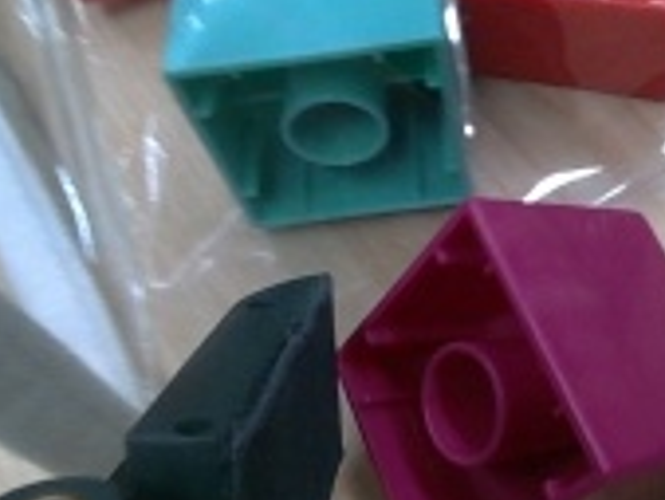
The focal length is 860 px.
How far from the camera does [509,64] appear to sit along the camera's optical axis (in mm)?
125

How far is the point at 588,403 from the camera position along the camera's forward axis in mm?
74

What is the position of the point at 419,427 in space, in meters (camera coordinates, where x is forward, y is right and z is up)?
(0.095, 0.010, -0.020)

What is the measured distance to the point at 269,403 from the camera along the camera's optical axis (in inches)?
2.72

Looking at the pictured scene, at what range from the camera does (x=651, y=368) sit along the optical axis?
81 mm

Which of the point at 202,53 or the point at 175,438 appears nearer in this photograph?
the point at 175,438

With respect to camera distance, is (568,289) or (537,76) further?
(537,76)

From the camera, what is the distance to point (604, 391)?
0.076 m

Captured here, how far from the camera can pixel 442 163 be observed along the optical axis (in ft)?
0.382

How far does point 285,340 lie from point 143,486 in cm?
1.8

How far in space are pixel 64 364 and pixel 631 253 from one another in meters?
0.060

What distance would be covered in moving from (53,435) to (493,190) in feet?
0.209

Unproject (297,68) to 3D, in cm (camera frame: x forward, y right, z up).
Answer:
(10.3, -0.4, 2.1)

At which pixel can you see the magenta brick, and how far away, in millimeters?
(556,379), 75 millimeters

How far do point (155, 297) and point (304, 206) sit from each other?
2.4cm

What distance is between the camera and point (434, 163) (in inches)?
4.60

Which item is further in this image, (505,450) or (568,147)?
(568,147)

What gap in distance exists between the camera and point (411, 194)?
0.117 meters
